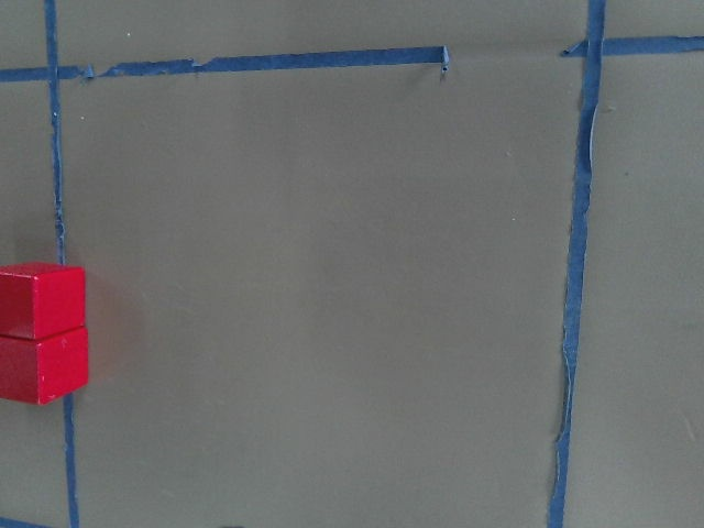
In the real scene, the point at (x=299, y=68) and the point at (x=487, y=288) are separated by 20cm, point to point.
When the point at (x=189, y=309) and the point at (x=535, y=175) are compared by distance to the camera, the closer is the point at (x=535, y=175).
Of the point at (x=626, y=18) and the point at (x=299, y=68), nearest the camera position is the point at (x=626, y=18).
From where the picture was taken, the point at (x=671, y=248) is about 32cm away.
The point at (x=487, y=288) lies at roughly 35cm from the camera.
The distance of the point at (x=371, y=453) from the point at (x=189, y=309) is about 18cm.
